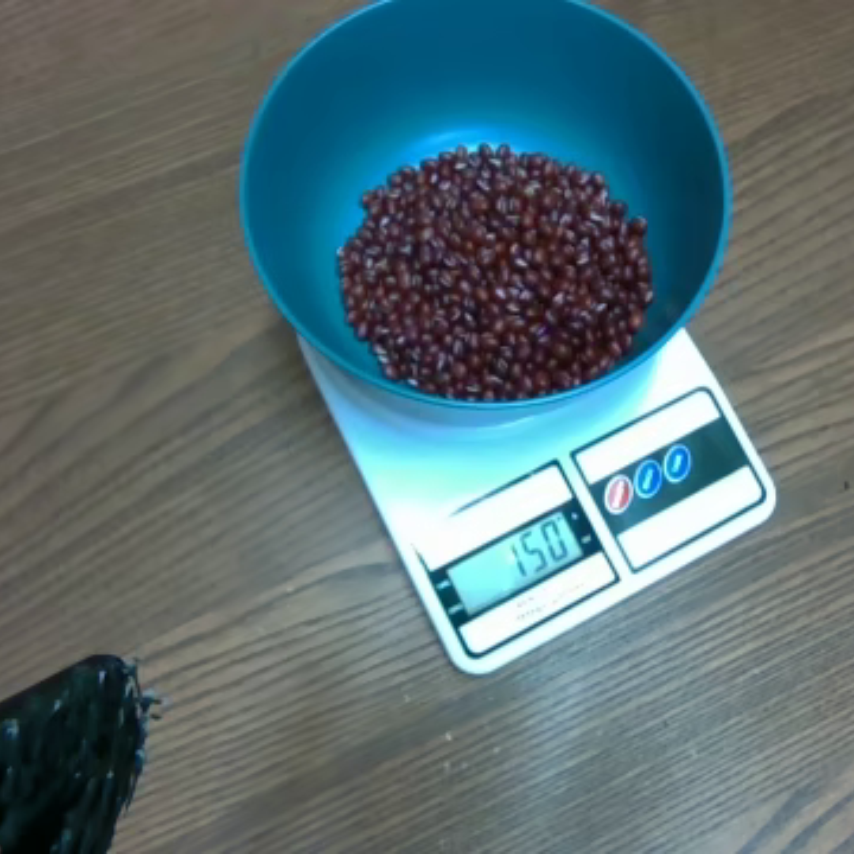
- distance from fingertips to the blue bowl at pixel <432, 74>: 28.5 cm
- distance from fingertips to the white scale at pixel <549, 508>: 22.4 cm
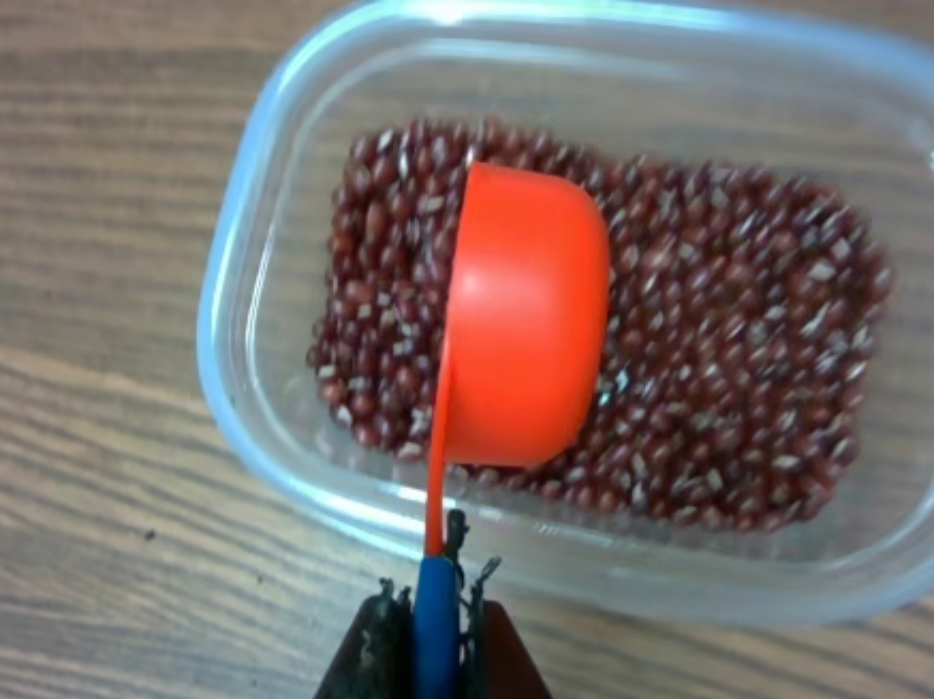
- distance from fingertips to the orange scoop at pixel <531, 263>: 6.5 cm
